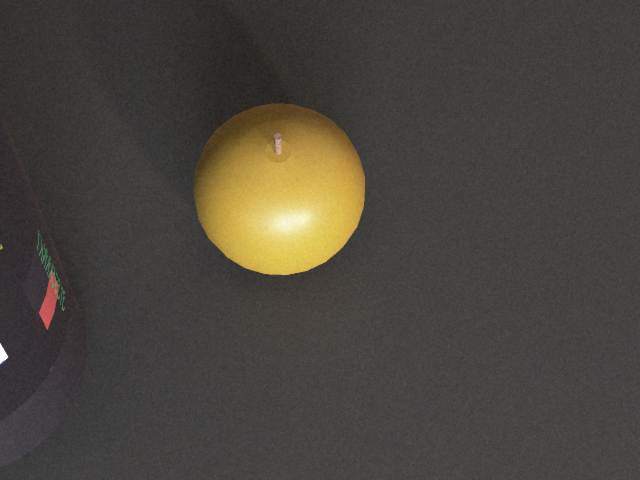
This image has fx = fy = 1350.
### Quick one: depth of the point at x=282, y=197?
442 mm

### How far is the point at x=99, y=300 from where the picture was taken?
482 mm

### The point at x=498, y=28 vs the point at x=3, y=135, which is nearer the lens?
the point at x=3, y=135

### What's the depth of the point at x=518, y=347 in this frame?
477 mm

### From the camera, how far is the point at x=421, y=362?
474 mm

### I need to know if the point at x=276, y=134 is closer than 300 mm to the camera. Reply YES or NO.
NO

